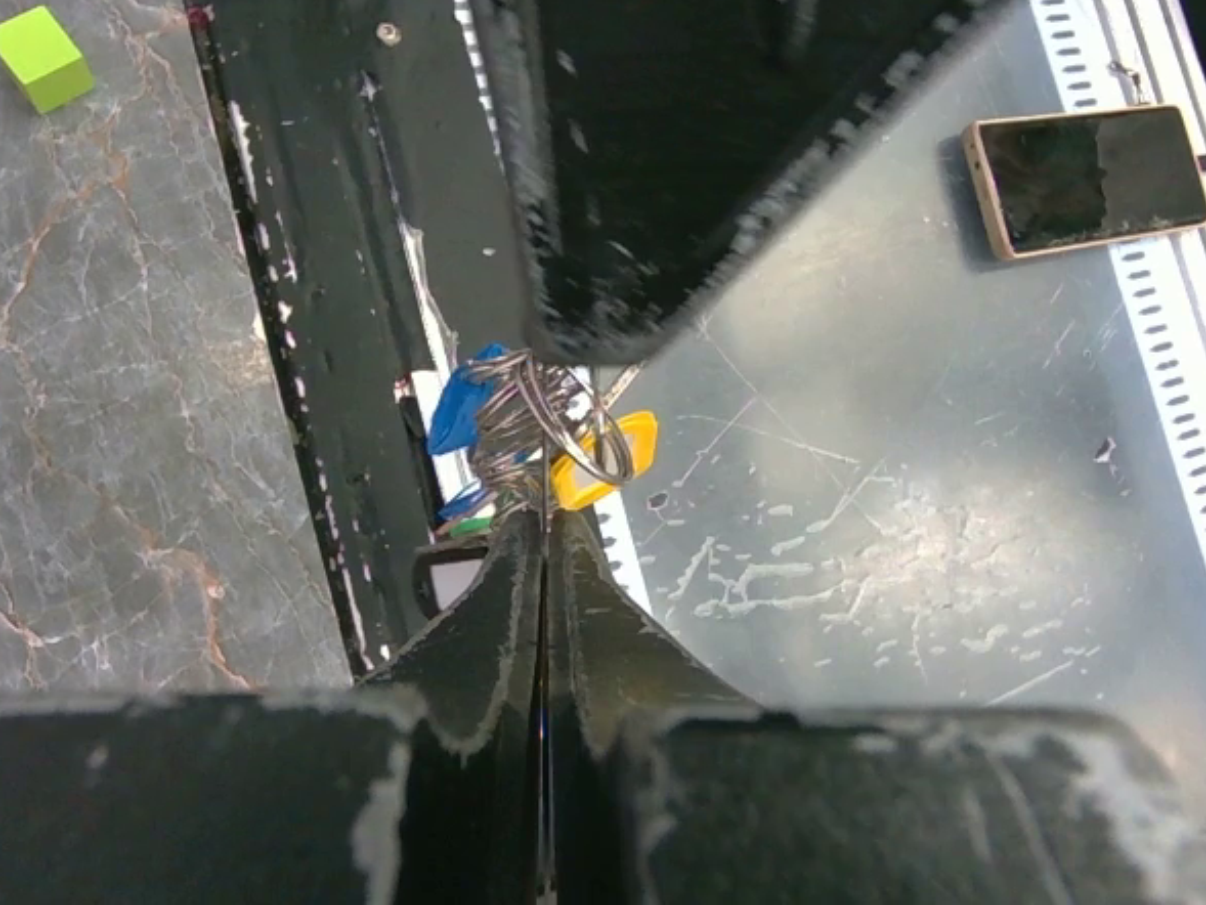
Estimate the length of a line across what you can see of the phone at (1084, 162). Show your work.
Physical size ~ 7.6 cm
Edges: (1076, 115), (1098, 244)
Size in the image = sqrt((1098 - 1076)**2 + (244 - 115)**2) = 131 px
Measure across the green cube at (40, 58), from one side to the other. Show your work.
Physical size ~ 2.5 cm
Edges: (15, 76), (69, 39)
Size in the image = sqrt((69 - 15)**2 + (76 - 39)**2) = 65 px
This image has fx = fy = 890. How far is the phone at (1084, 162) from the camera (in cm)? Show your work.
Distance from the camera = focal length * physical size / size in the image = 890 * 7.6 / 131 = 51.6 cm
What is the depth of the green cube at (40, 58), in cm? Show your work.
Distance from the camera = focal length * physical size / size in the image = 890 * 2.5 / 65 = 34.2 cm
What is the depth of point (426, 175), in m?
0.398
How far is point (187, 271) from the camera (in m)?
0.364
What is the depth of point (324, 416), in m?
0.372
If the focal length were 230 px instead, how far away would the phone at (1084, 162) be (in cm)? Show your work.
Distance from the camera = focal length * physical size / size in the image = 230 * 7.6 / 131 = 13.3 cm
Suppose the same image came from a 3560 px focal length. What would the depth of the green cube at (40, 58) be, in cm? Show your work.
Distance from the camera = focal length * physical size / size in the image = 3560 * 2.5 / 65 = 136.9 cm
